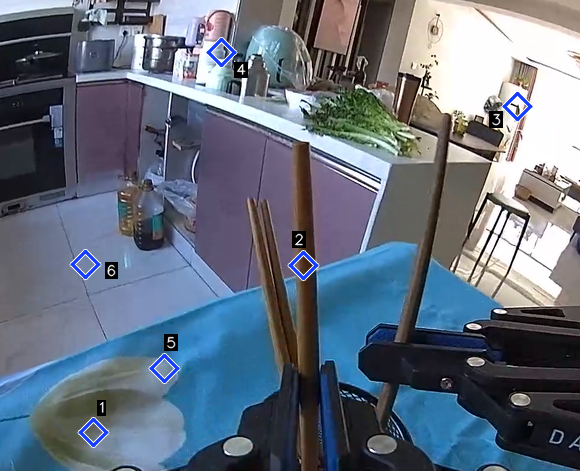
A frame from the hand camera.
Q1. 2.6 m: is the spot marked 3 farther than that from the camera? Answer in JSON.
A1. {"answer": true}

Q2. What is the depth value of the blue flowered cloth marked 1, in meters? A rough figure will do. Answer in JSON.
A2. {"answer_m": 0.2}

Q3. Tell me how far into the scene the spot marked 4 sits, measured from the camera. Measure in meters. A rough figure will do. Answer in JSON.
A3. {"answer_m": 1.6}

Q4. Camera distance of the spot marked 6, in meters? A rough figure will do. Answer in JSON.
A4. {"answer_m": 1.6}

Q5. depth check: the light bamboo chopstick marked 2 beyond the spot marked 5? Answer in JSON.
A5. {"answer": false}

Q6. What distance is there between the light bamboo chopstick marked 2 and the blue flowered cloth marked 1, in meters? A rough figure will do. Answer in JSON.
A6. {"answer_m": 0.2}

